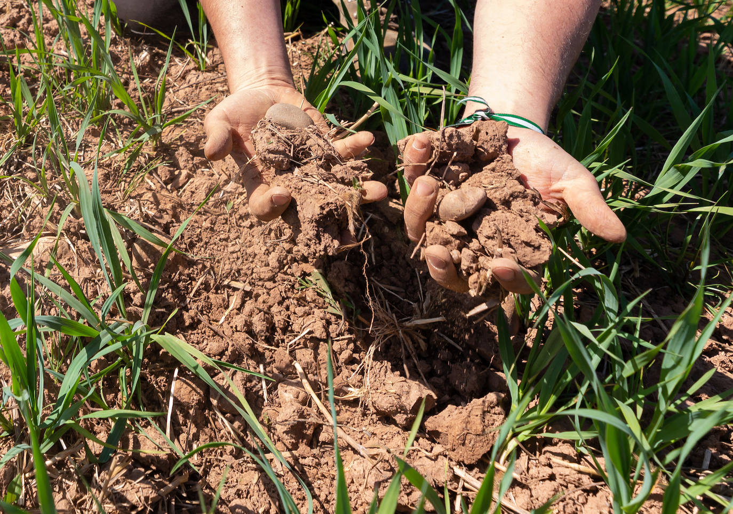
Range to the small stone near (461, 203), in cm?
46.2 cm, roughly.
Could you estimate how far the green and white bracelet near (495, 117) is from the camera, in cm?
The green and white bracelet near (495, 117) sits about 54.7 cm away.
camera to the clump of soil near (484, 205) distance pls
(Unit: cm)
Somewhere near 47.5 cm.
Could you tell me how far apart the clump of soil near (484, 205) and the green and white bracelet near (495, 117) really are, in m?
Straight line: 0.109 m.
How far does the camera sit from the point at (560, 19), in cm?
57.6 cm from the camera.
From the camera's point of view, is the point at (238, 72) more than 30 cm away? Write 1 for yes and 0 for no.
1
